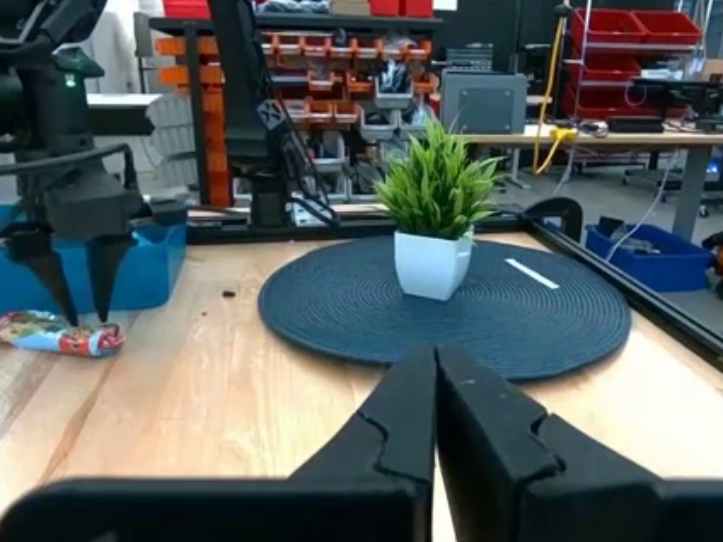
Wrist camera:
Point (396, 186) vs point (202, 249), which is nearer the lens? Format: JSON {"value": "point (396, 186)"}
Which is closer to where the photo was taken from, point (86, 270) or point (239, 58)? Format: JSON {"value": "point (86, 270)"}
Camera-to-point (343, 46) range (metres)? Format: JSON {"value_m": 2.261}
